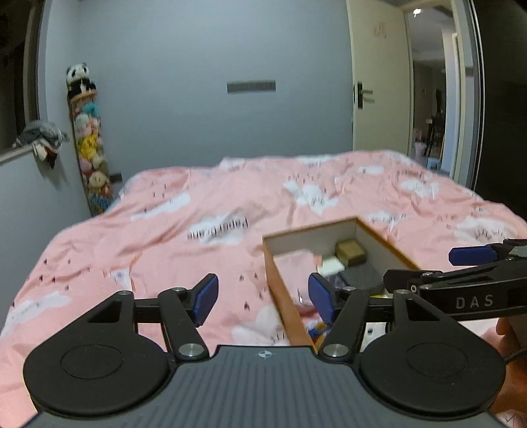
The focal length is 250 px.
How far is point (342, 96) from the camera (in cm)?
201.8
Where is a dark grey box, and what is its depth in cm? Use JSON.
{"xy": [362, 278], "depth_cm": 44.9}
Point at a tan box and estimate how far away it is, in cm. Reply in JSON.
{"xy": [351, 252], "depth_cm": 49.1}
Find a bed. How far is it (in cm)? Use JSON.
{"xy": [184, 211], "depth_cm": 71.5}
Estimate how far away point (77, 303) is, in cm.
31.4
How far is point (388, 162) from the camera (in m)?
1.227
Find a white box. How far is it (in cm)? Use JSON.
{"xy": [333, 265], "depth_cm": 50.8}
